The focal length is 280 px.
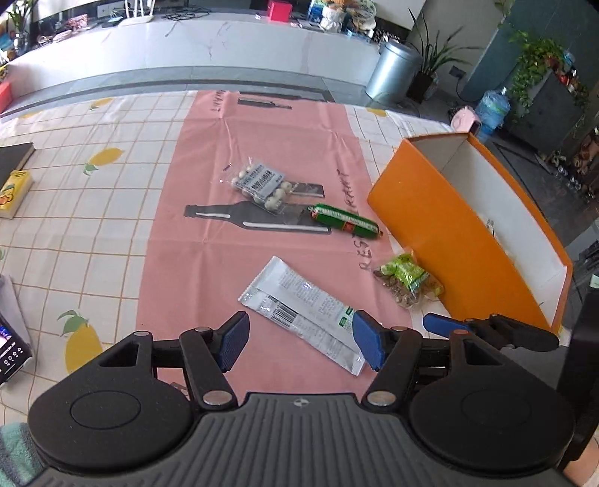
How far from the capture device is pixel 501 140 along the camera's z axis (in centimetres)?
201.3

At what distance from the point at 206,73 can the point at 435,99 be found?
178.9 cm

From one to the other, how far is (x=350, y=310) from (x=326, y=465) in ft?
0.791

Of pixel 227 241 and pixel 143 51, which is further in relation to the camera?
pixel 143 51

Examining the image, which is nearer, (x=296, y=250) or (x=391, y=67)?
(x=296, y=250)

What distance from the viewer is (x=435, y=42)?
1.457 meters

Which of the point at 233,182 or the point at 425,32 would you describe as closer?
the point at 233,182

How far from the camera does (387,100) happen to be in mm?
1523

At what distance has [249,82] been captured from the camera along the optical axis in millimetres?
1284

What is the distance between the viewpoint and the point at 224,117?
0.408 m

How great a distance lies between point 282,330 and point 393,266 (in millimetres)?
141

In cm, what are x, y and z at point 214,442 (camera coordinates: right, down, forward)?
(-1.7, 3.8, 4.4)

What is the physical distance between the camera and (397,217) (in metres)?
0.343

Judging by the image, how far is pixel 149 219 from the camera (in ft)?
0.932

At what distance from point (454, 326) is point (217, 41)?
1.679 m

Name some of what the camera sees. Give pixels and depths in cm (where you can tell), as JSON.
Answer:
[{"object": "green nut pack", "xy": [406, 279], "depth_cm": 29.0}, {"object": "white sachet", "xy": [303, 311], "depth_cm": 26.5}, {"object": "orange box", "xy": [445, 228], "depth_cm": 28.5}, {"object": "green sausage", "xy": [344, 219], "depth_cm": 32.6}, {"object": "dark book", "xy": [13, 157]}, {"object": "yellow pack", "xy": [13, 191]}]

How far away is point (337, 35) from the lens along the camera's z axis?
1.305 meters

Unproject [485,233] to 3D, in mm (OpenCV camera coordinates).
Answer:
(191, -17, 242)
